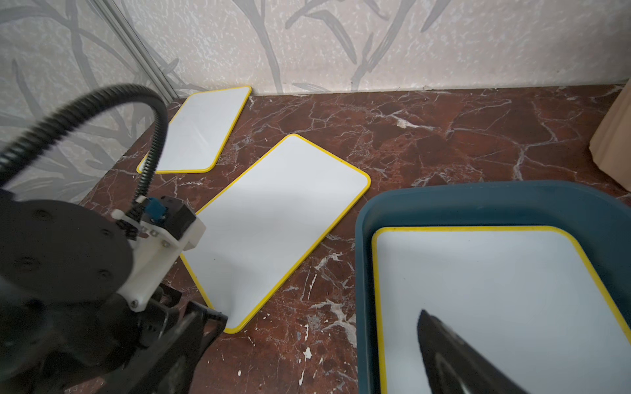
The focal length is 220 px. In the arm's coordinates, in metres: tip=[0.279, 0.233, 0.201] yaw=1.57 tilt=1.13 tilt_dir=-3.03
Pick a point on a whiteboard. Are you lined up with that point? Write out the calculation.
Whiteboard: at (509, 283)
Where the gripper would land if it went straight down: (349, 358)
Gap right in the image: about 0.175 m
Gap up in the image: about 0.058 m
Image right, in the arm's axes = (cos(yaw), sin(yaw)) = (cos(1.57), sin(1.57)) = (0.001, 1.000)
Image up, in the arm's axes = (-sin(yaw), cos(yaw)) = (-1.000, 0.001)
Move = gap right * image right + gap up * image up = 0.175 * (0.001, 1.000) + 0.058 * (-1.000, 0.001) = (-0.058, 0.175) m
Target = tip + move = (0.279, 0.233) + (-0.058, 0.175) = (0.221, 0.408) m
Length of the move = sqrt((-0.058)^2 + 0.175^2) = 0.184 m
Lined up (within 0.02 m)? 0.184 >= 0.02, so no
